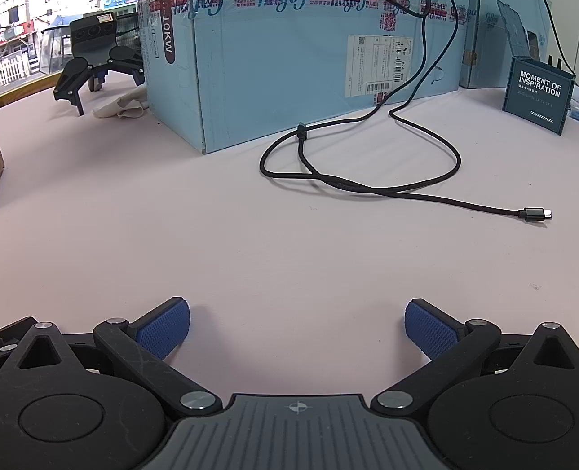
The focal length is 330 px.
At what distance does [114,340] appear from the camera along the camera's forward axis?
0.074m

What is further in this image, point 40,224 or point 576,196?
point 576,196

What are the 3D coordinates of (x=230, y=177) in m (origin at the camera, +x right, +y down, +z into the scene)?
(-0.046, -0.045, 0.259)

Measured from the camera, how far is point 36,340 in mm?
67

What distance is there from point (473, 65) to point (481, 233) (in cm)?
48.1

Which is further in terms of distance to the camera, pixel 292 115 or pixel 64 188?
pixel 292 115

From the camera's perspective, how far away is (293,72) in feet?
0.975

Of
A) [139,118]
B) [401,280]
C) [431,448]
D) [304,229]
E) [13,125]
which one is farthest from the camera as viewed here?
[13,125]

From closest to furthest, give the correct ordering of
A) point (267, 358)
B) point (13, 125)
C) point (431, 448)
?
point (431, 448), point (267, 358), point (13, 125)

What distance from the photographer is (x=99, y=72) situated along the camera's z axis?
0.460 meters

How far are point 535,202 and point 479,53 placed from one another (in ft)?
1.406

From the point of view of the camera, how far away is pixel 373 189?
0.761 feet

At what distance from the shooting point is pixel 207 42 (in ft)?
0.758

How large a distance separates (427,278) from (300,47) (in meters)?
0.241

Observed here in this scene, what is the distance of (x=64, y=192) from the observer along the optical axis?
249 millimetres

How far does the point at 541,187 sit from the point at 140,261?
1.120 feet

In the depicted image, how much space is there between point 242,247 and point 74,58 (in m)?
0.520

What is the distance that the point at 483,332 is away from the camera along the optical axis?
0.075 metres

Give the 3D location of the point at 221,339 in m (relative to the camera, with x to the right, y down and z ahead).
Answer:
(-0.031, 0.048, 0.146)

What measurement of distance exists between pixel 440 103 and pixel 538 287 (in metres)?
0.358

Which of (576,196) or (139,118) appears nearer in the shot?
(576,196)

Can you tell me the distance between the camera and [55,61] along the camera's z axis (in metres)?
2.401

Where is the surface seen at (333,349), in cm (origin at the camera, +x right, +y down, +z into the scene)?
(1.9, 5.1, 14.2)
